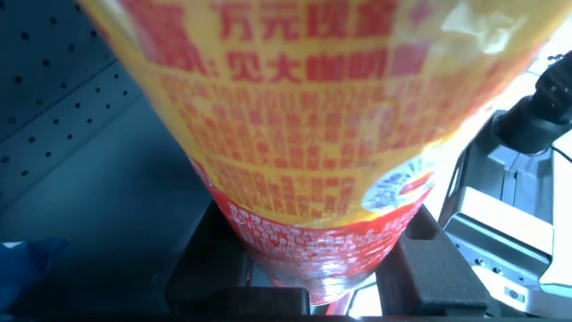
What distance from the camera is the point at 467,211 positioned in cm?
36.8

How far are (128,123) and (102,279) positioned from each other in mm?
159

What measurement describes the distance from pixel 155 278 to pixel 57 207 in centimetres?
11.3

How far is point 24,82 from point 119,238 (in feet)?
0.49

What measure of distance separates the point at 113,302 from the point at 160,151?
147mm

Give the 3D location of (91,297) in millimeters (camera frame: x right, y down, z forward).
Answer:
(-160, 110, 239)

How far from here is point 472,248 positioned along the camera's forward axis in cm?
36.6

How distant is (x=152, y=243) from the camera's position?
0.27 metres

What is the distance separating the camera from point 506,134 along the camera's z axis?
1.395 ft

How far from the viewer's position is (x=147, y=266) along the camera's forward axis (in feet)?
0.84

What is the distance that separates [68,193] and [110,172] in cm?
4.0

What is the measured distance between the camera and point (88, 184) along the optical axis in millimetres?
282

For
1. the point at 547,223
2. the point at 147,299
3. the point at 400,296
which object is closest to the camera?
the point at 400,296

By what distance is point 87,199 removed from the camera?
0.28 metres

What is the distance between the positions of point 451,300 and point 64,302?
28.4 centimetres

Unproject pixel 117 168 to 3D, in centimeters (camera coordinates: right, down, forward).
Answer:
(-17.1, 0.4, 29.5)

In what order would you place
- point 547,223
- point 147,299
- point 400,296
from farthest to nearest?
point 547,223, point 147,299, point 400,296

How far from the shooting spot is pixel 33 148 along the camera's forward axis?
26.0cm

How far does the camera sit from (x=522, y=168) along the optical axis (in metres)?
0.41

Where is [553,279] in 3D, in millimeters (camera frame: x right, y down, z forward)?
(308, 133, 336)

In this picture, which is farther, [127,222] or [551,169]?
[551,169]

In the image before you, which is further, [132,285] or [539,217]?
[539,217]

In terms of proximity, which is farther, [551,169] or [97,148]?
[551,169]
